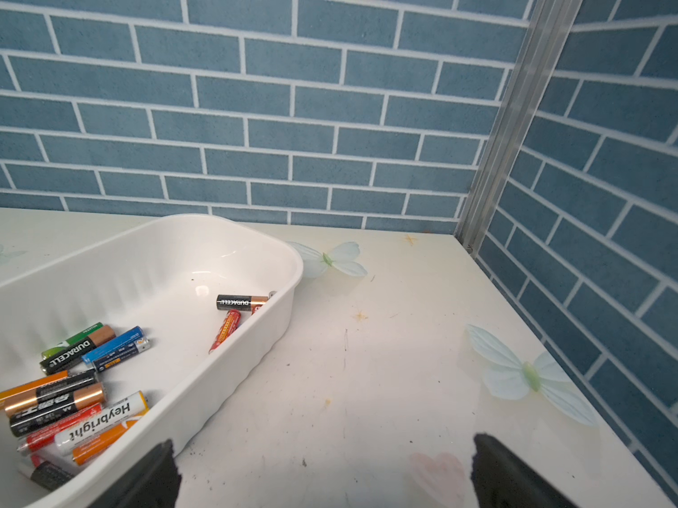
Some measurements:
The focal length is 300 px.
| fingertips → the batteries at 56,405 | 0.203 meters |
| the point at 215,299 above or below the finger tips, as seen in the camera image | above |
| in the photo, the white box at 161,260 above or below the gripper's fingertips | above |
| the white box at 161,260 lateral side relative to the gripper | left |
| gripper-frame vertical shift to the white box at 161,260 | down: 0.041 meters |
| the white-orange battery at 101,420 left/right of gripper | left |
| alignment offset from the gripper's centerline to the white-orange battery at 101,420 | left: 0.140 meters, then down: 0.080 meters |
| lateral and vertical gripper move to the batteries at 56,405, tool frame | left: 0.172 meters, then down: 0.073 meters |
